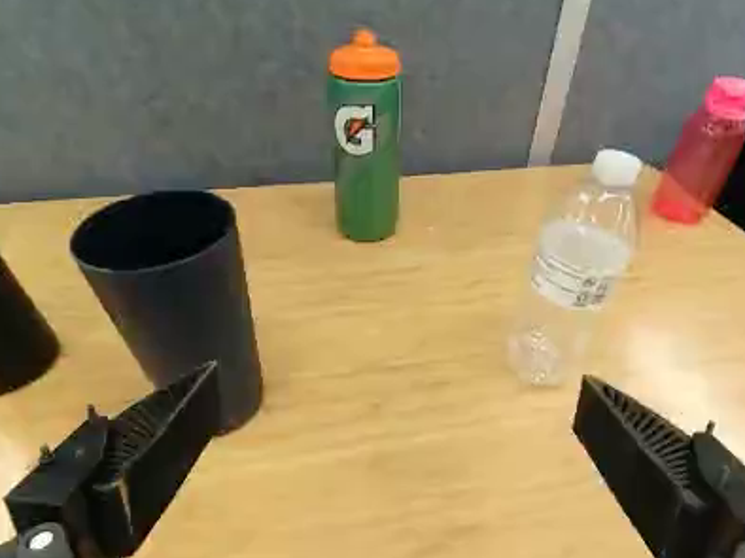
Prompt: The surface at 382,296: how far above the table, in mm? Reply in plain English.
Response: The surface at 382,296 is 0 mm above the table.

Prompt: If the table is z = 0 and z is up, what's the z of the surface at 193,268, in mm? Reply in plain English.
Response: The surface at 193,268 is 162 mm above the table.

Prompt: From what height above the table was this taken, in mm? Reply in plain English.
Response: The lens's height over the table is 316 mm.

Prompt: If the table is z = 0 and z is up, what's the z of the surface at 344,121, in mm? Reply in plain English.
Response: Relative to the table, the height of the surface at 344,121 is 146 mm.

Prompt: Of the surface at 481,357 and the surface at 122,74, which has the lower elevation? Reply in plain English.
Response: The one that's lower is the surface at 481,357.

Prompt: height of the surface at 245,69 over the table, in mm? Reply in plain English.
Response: Relative to the table, the height of the surface at 245,69 is 149 mm.

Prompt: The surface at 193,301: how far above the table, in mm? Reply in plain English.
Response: Measured up from the table, the surface at 193,301 is at 140 mm.

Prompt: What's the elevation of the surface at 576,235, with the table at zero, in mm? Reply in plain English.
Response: Measured up from the table, the surface at 576,235 is at 147 mm.

